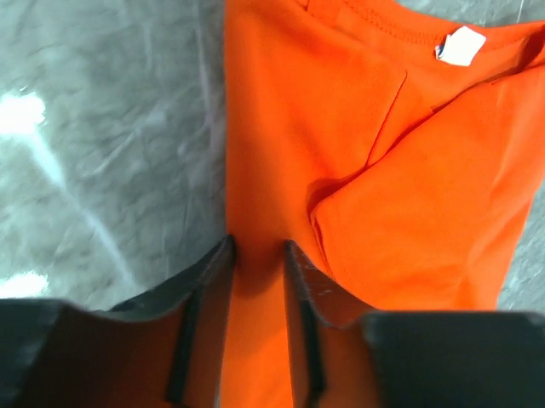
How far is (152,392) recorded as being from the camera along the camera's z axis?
5.8cm

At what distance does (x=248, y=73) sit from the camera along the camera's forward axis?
5.07 inches

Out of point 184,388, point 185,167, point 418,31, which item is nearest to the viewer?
point 184,388

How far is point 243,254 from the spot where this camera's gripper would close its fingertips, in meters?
0.008

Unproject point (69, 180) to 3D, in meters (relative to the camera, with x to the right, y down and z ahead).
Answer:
(-0.071, -0.009, 0.117)

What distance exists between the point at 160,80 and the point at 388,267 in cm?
15.3

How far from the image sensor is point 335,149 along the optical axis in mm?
158

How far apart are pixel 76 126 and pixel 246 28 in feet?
0.231

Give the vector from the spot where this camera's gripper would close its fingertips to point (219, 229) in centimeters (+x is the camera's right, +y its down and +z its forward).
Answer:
(-1.7, -0.7, 0.0)

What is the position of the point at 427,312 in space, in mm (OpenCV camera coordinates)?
(16, 11, 33)

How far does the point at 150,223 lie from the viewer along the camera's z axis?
0.134 metres

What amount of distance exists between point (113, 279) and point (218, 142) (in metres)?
0.070

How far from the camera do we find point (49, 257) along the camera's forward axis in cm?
12.1

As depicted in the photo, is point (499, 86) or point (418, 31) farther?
point (499, 86)

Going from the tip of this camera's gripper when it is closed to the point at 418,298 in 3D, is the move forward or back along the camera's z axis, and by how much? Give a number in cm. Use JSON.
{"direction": "forward", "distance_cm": 6.4}

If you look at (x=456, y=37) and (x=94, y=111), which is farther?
(x=456, y=37)

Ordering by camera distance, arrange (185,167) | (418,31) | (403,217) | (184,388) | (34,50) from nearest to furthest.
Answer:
(184,388)
(34,50)
(185,167)
(418,31)
(403,217)

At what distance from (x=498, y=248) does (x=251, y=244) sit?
19.5 centimetres

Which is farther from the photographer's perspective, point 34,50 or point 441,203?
point 441,203

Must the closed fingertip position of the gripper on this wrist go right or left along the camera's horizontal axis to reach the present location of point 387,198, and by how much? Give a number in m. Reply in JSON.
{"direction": "right", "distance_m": 0.067}

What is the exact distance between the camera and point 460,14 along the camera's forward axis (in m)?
0.176

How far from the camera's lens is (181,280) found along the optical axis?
0.311 feet

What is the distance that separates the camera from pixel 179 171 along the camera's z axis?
5.25 inches

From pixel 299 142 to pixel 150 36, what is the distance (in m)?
0.071

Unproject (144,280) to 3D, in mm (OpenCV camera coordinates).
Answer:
(-54, 32, 141)

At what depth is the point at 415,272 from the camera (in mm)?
204
